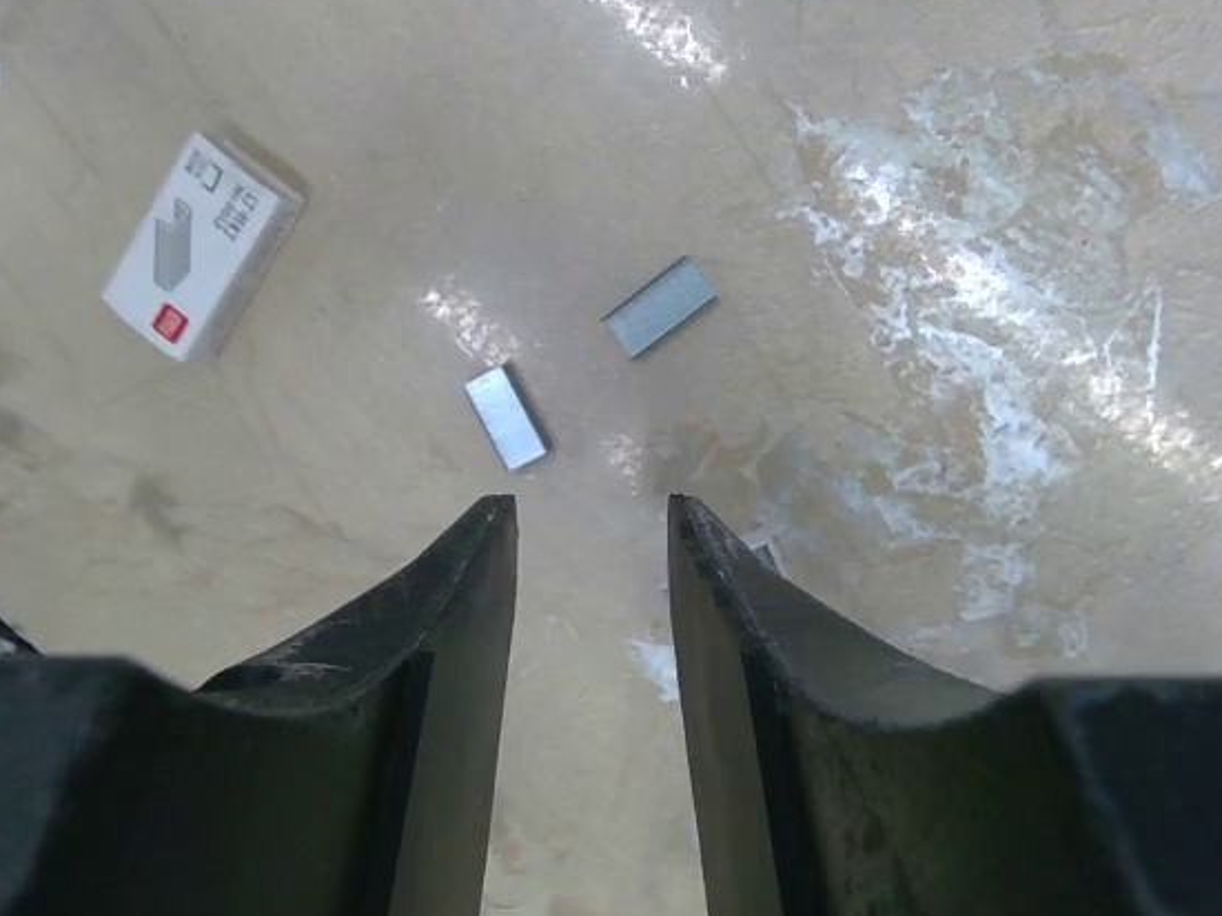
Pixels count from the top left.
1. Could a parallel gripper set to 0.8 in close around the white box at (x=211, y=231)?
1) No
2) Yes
1
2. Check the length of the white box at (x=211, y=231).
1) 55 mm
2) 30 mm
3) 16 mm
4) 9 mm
1
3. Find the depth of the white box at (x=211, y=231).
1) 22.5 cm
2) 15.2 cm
1
